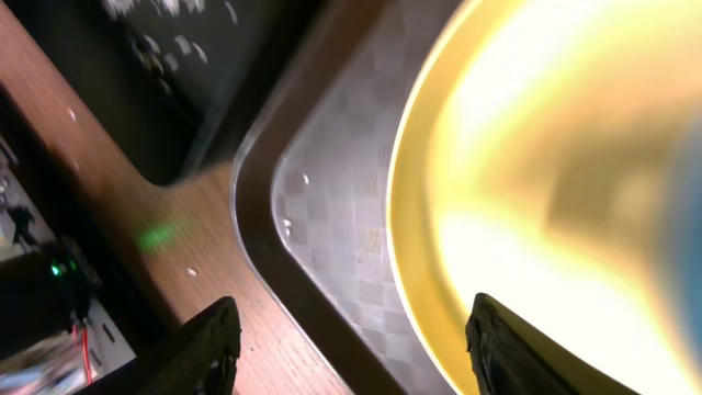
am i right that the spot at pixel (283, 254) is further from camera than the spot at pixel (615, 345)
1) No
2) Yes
2)
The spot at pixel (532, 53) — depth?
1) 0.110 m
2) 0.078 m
1)
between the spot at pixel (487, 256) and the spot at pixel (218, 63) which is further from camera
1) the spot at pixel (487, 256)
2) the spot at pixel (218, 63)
2)
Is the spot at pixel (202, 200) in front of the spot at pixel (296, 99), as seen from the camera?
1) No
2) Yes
1)
